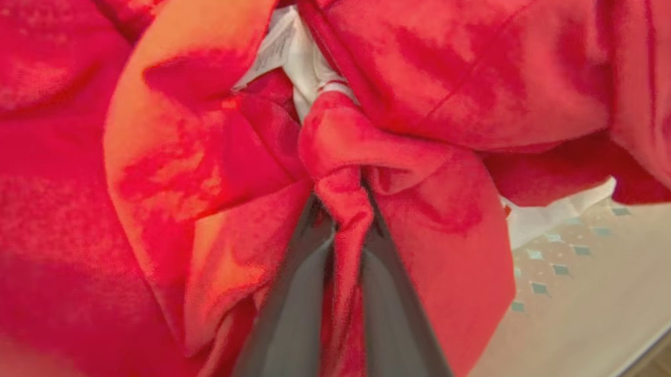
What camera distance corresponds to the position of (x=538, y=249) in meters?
0.151

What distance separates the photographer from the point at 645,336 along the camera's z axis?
101 millimetres

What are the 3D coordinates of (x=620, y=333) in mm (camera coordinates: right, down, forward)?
(94, 48, 107)

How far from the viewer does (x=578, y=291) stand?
0.127 meters

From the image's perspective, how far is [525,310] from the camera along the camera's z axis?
0.135m

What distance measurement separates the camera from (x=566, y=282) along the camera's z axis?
132 millimetres

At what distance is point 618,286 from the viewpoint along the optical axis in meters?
0.118

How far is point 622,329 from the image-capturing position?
0.107 metres

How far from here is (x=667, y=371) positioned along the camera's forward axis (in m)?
0.091

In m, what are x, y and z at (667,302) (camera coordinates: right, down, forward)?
(0.108, 0.037, 0.104)

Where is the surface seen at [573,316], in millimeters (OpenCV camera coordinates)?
(88, 47, 121)

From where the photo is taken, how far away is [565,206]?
0.151 metres
